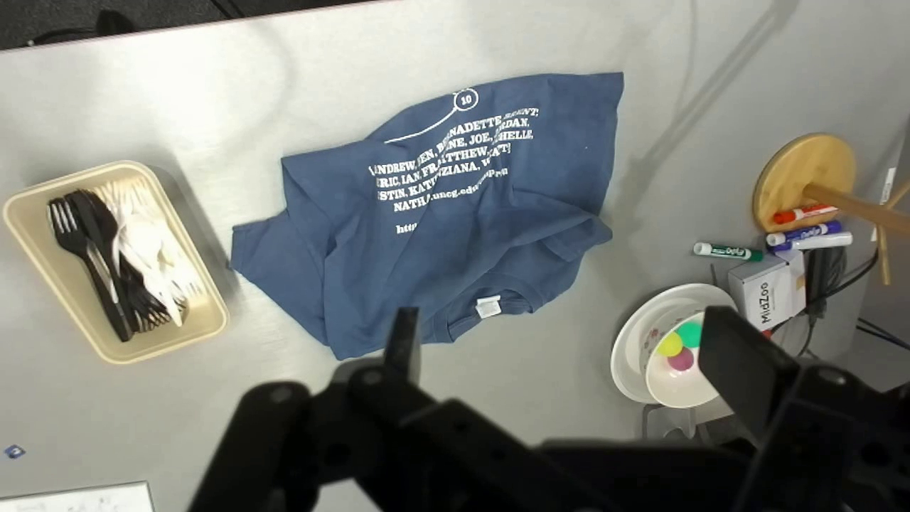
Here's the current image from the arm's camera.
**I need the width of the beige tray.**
0.163 m

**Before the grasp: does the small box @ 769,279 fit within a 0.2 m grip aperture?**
yes

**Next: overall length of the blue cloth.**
0.491 m

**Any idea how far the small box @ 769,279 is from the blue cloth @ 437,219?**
0.541 m

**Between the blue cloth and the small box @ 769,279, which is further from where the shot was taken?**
the small box

